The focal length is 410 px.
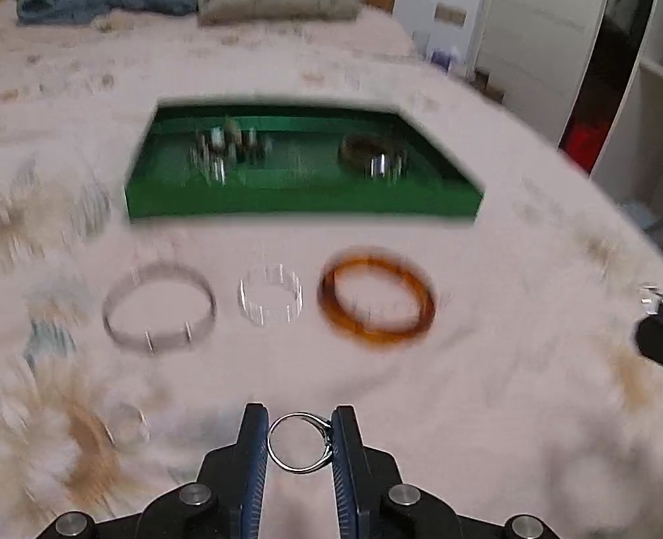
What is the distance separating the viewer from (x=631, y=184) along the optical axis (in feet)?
4.267

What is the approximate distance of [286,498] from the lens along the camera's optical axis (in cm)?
15.6

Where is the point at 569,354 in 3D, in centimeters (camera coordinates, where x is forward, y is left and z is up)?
(25.4, -17.3, -5.7)

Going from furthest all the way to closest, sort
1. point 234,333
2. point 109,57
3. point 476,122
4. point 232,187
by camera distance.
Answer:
point 109,57, point 476,122, point 232,187, point 234,333

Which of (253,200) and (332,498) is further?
(253,200)

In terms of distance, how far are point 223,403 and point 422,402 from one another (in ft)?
0.345

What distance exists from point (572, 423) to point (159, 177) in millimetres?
375

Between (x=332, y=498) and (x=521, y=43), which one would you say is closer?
(x=332, y=498)

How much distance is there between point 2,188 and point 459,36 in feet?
6.794

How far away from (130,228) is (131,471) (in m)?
0.188

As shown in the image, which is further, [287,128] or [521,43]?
[521,43]

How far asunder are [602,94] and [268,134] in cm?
150.3

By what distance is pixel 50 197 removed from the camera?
0.289m

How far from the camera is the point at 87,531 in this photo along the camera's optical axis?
5.5 centimetres

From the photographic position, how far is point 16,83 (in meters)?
0.583

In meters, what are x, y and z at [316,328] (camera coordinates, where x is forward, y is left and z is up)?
(0.236, 0.008, -0.034)

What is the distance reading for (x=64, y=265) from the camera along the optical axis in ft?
0.767

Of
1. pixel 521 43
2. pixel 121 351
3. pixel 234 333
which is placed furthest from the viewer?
pixel 521 43

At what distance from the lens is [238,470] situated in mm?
82

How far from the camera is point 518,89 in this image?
1522 mm

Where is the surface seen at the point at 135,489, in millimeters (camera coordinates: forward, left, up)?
(142, 84, -94)

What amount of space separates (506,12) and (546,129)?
2.100 feet

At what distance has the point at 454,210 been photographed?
0.350 meters
